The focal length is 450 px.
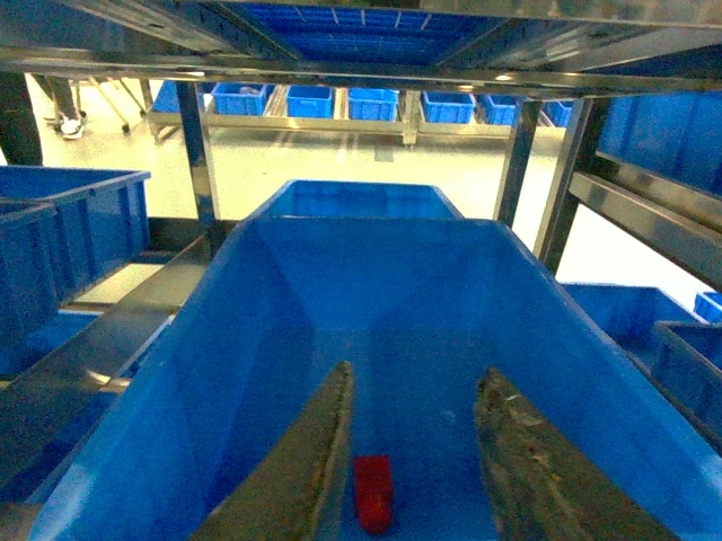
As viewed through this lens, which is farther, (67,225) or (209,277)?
(67,225)

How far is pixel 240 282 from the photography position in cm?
48.5

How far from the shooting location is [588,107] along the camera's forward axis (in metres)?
0.847

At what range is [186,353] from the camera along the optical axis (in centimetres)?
32.8

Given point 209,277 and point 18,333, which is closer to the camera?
point 209,277

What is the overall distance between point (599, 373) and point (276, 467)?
1.034 feet

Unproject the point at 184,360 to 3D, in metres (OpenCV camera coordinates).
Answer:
(-0.130, 0.056, 0.323)

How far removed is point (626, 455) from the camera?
28.7cm

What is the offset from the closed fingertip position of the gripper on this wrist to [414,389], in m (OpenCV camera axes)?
(0.047, 0.105, 0.431)

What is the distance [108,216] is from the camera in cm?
80.7

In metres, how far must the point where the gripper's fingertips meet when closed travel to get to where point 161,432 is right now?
0.243

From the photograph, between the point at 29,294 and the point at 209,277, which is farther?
the point at 29,294

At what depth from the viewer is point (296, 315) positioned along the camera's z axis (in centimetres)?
61.5

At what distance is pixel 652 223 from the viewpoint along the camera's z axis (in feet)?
2.234

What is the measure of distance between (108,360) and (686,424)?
2.033 ft

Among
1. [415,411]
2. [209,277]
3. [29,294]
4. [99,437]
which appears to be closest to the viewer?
[99,437]

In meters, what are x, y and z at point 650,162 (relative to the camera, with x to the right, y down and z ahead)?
(0.470, -0.197, 0.747)

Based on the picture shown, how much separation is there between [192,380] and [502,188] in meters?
0.808

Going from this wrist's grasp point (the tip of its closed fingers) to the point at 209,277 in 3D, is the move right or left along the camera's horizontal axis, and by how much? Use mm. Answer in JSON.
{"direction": "left", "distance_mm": 151}

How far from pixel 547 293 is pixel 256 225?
13.34 inches

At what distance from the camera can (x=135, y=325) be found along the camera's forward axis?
0.671 m

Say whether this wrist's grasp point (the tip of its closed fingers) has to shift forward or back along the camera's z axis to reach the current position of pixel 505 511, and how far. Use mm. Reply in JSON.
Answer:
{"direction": "back", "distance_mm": 23}

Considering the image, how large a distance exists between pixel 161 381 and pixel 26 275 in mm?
467

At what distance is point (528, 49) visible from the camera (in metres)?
0.326

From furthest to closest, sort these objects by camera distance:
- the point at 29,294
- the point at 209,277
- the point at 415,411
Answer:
the point at 29,294 → the point at 415,411 → the point at 209,277

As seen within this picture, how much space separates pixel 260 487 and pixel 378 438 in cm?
41.1

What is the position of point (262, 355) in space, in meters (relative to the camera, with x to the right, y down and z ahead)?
(-0.130, 0.093, 0.563)
